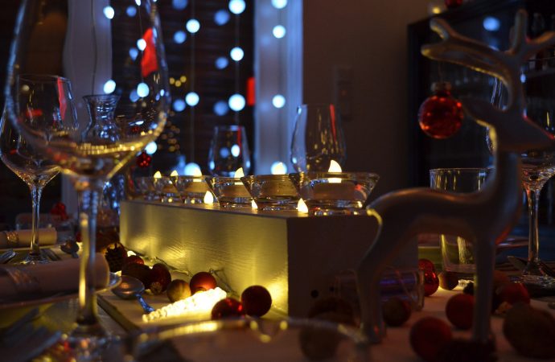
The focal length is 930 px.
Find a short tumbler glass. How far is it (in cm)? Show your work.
Location: (452, 242)
Endpoints: (458, 168), (459, 277)
Apparent size = √((459 - 458)² + (277 - 168)²) = 109 px
Actual size ≈ 10.2 cm
Distance = focal length × actual size / apparent size = 930 × 10.2 / 109 = 87.0 cm
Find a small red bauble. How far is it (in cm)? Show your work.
Location: (441, 113)
Endpoints: (438, 138), (443, 82)
Apparent size = √((443 - 438)² + (138 - 82)²) = 56 px
Actual size ≈ 4.2 cm
Distance = focal length × actual size / apparent size = 930 × 4.2 / 56 = 69.8 cm
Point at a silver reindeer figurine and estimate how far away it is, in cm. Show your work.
Location: (463, 208)
Endpoints: (379, 341), (526, 15)
Apparent size = √((526 - 379)² + (341 - 15)²) = 358 px
Actual size ≈ 23.5 cm
Distance = focal length × actual size / apparent size = 930 × 23.5 / 358 = 61.0 cm
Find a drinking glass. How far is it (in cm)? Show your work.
Location: (317, 138)
Endpoints: (316, 170), (318, 104)
Apparent size = √((318 - 316)² + (170 - 104)²) = 66 px
Actual size ≈ 9.0 cm
Distance = focal length × actual size / apparent size = 930 × 9.0 / 66 = 126.8 cm
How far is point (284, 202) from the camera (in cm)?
87.1
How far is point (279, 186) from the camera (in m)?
0.867
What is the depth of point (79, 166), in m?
0.668
